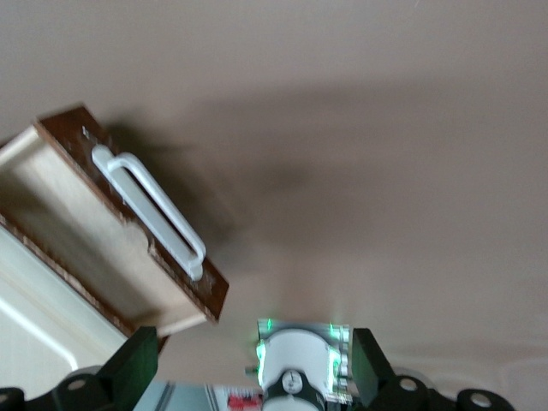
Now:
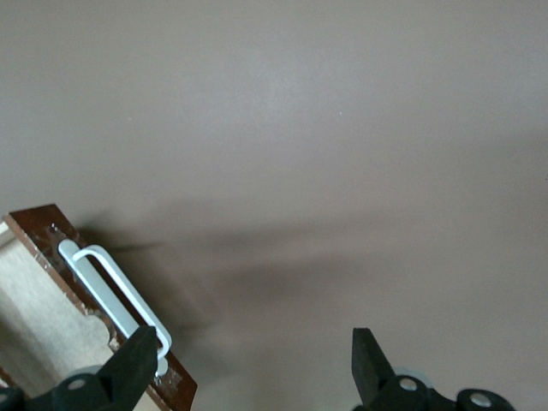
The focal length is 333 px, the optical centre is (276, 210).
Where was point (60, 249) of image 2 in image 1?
[94, 157]
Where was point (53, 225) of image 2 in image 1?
[84, 129]
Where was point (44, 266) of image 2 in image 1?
[81, 175]
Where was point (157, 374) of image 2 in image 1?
[194, 276]
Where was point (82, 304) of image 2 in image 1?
[120, 213]
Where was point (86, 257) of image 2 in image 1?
[121, 168]
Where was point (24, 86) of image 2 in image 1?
out of view
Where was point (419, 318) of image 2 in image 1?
[454, 244]
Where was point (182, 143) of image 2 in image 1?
[217, 32]
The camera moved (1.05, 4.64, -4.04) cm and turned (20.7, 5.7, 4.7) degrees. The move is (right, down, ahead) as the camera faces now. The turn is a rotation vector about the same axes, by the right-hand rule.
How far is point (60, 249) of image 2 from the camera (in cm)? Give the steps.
Match in image 1: (94, 157)
Lens distortion: small
With the camera's turn undone = (94, 157) rotated by (-20.7, -5.7, -4.7) degrees = (46, 297)
Parallax in y = 297 − 249 = 48 px
Pixels from centre = 297 − 210 = 87 px
Depth = (focal length × move down − pixels from centre × move ahead) ÷ parallax = (333 × 4.64 − 87 × (-4.04)) ÷ 48 = (1545.12 − (-351.48)) ÷ 48 = 1896.6 ÷ 48 = 39.5 cm
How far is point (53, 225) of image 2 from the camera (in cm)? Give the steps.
Match in image 1: (84, 129)
Lens distortion: small
With the camera's turn undone = (84, 129) rotated by (-20.7, -5.7, -4.7) degrees = (39, 268)
Parallax in y = 268 − 225 = 43 px
Pixels from centre = 268 − 210 = 58 px
Depth = (focal length × move down − pixels from centre × move ahead) ÷ parallax = (333 × 4.64 − 58 × (-4.04)) ÷ 43 = (1545.12 − (-234.32)) ÷ 43 = 1779.44 ÷ 43 = 41.4 cm
